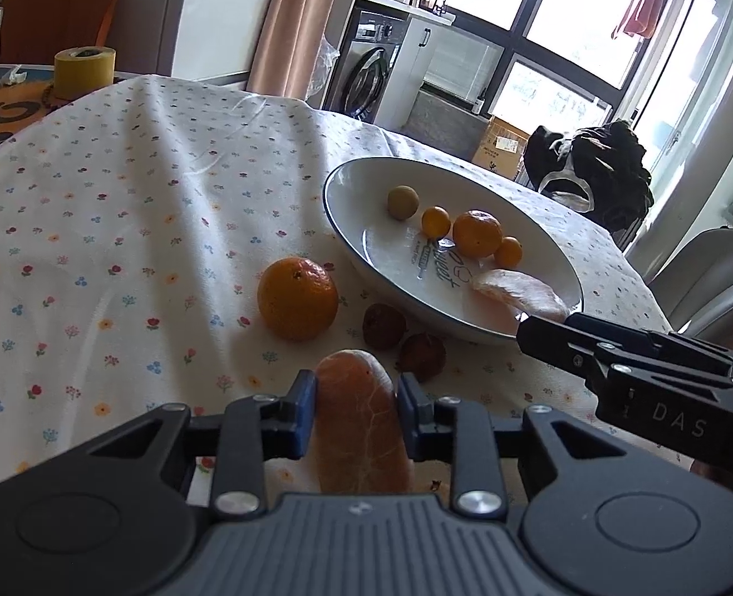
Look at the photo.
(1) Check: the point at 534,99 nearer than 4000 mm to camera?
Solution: Yes.
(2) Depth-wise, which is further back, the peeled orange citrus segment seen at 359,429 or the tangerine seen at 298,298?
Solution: The tangerine.
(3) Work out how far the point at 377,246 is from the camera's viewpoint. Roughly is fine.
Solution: Roughly 298 mm.
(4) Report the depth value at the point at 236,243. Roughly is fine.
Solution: Roughly 262 mm.
